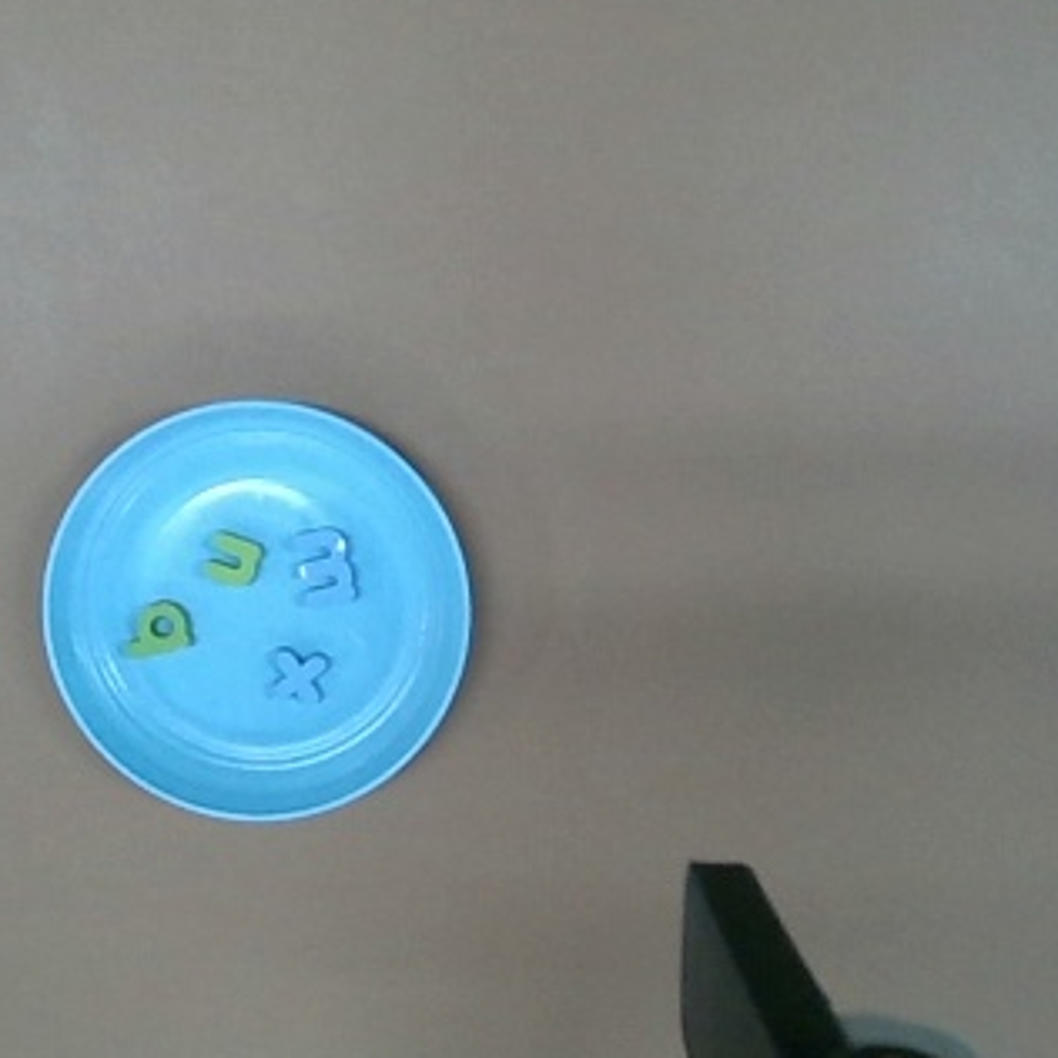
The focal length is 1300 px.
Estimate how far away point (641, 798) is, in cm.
63.5
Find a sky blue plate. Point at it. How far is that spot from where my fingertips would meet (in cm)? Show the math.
Where the fingertips would meet: pixel (300, 936), depth ≈ 16.4 cm
Sky blue plate: pixel (380, 473), depth ≈ 61.0 cm
Ahead = object depth - fingertip depth = 61.0 - 16.4 = 44.6 cm
Right of the fingertips ≈ 0.9 cm
Down from the fingertips ≈ -4.9 cm
Distance = √(ahead² + right² + down²) = √(44.6² + 0.9² + (-4.9)²) = 44.9 cm
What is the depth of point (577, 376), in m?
0.617
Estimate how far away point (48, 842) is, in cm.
64.2
